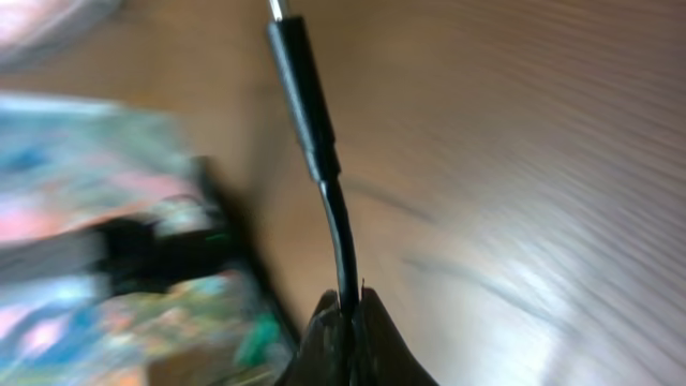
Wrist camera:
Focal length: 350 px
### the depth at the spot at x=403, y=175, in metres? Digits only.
0.239

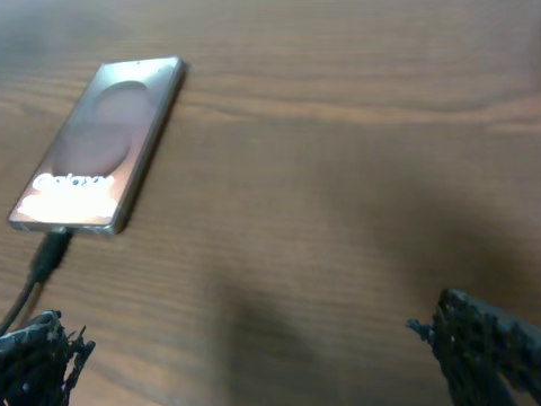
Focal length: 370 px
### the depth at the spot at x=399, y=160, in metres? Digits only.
0.212

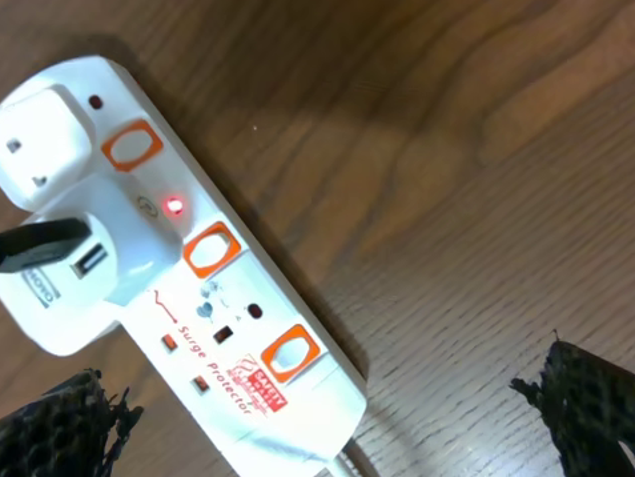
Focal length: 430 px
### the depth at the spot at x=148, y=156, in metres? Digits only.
0.177

